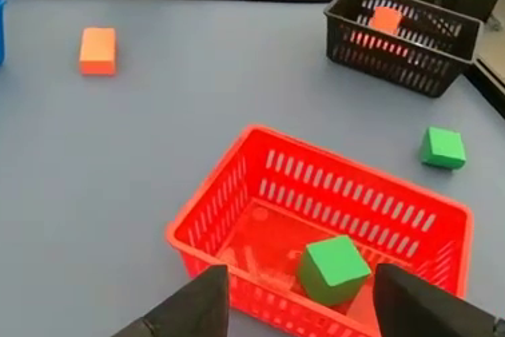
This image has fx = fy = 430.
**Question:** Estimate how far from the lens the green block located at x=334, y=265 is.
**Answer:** I'd estimate 25.6 cm.

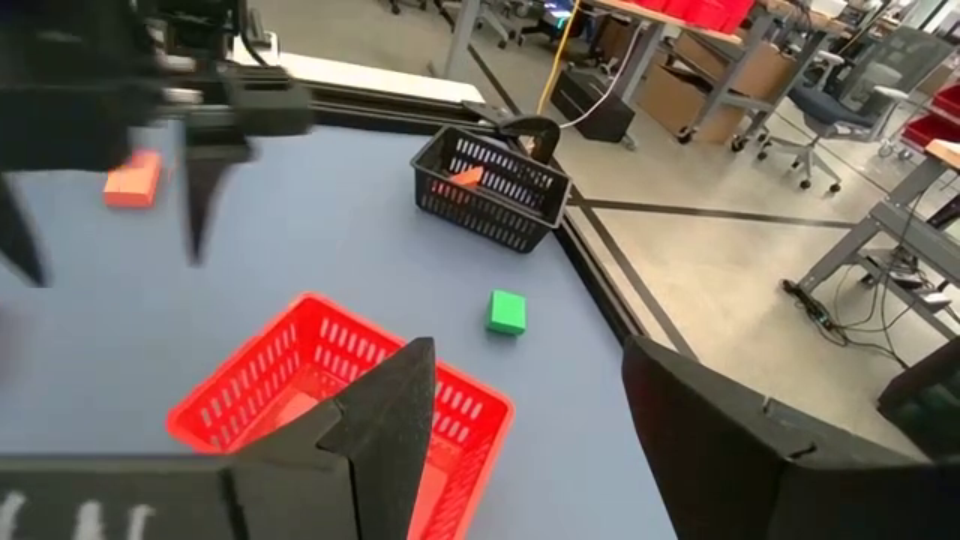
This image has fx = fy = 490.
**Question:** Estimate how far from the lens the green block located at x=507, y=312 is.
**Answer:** I'd estimate 39.8 cm.

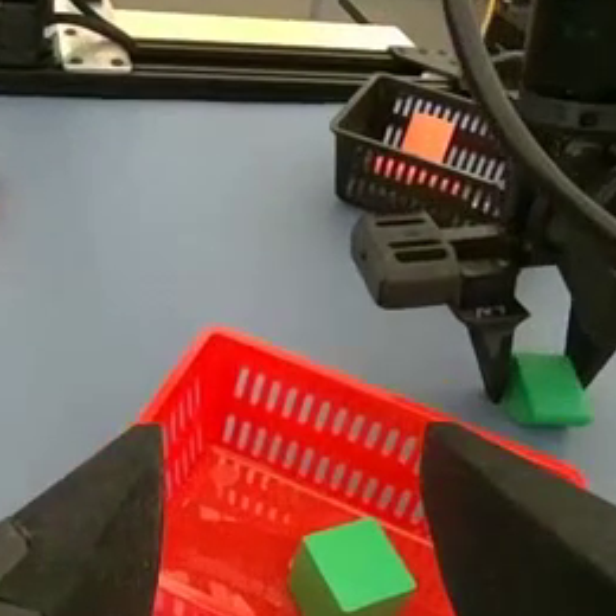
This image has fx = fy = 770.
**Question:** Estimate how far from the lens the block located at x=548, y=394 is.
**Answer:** I'd estimate 36.3 cm.

